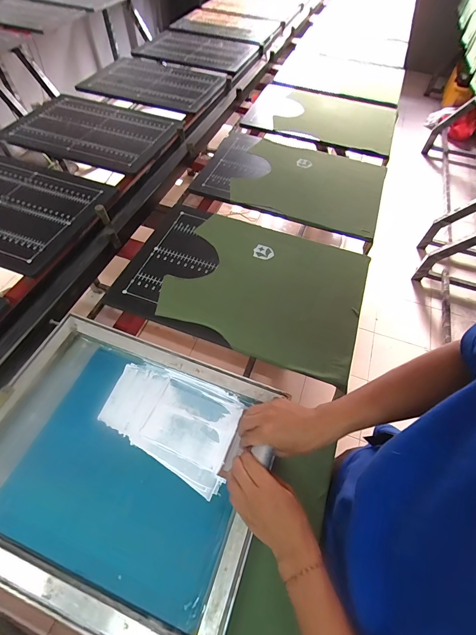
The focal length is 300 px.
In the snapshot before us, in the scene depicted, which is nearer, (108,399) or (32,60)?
(108,399)

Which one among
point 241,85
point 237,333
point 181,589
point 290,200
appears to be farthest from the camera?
point 241,85

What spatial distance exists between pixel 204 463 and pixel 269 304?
0.382m

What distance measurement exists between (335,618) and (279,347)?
429 mm

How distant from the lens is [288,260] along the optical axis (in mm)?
806

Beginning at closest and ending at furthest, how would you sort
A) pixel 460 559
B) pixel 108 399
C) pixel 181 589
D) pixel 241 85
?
pixel 460 559
pixel 181 589
pixel 108 399
pixel 241 85

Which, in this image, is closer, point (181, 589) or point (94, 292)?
point (181, 589)

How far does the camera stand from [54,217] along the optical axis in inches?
33.50

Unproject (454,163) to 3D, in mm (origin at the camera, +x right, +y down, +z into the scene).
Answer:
(1623, -1154, 2238)

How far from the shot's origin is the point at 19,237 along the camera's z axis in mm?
796

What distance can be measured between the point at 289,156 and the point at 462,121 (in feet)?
5.795

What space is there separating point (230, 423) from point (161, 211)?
77.0cm

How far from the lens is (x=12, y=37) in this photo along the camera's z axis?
150.0cm

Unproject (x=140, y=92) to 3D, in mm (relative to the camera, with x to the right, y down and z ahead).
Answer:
(-417, -956, 1267)

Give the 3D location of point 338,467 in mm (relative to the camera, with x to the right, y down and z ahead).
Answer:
(205, 307, 609)

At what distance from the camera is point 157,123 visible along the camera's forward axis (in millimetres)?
1123

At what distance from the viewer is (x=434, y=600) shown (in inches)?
9.78

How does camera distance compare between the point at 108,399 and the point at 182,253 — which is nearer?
the point at 108,399

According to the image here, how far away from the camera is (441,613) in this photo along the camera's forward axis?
23.8 centimetres

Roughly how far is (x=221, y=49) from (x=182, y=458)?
1.880 meters

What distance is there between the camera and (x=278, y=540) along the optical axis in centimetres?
38.6

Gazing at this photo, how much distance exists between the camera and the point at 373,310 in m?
1.635

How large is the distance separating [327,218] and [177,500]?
995mm
